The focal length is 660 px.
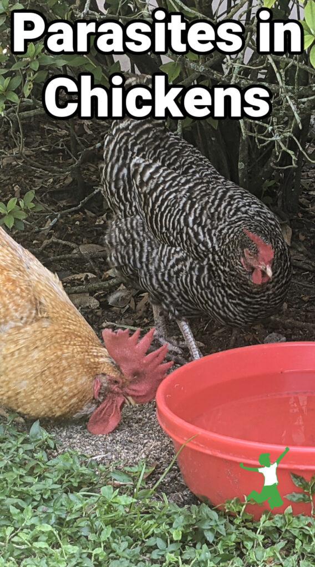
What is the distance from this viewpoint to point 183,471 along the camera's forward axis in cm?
261

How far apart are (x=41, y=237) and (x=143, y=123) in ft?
5.43

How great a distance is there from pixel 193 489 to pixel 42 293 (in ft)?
3.98

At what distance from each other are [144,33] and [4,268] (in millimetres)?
1778

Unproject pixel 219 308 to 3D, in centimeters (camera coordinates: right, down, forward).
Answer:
(34, 14, 361)

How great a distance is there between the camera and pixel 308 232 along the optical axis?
17.6ft

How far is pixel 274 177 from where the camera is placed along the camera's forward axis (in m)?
5.23

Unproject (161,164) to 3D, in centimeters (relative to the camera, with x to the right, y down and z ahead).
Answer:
(2, -72, 400)

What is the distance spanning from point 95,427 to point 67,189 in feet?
10.4

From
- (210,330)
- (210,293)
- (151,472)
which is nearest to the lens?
(151,472)

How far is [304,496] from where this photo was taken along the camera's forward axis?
2.31m

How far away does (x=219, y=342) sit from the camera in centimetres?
440

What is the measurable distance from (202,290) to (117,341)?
2.52 feet

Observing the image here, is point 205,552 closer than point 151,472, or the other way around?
point 205,552

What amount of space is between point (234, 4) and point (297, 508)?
3.12 meters

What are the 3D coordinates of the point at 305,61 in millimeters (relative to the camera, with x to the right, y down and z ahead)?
(978, -1470, 4395)

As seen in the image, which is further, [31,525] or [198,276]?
[198,276]

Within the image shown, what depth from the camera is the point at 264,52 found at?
360 cm

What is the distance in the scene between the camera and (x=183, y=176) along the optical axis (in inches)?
155

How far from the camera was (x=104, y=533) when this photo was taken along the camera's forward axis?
2.28 meters

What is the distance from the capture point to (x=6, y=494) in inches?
102

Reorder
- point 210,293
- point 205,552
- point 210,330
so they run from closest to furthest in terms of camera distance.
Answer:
point 205,552, point 210,293, point 210,330

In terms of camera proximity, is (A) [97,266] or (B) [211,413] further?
(A) [97,266]
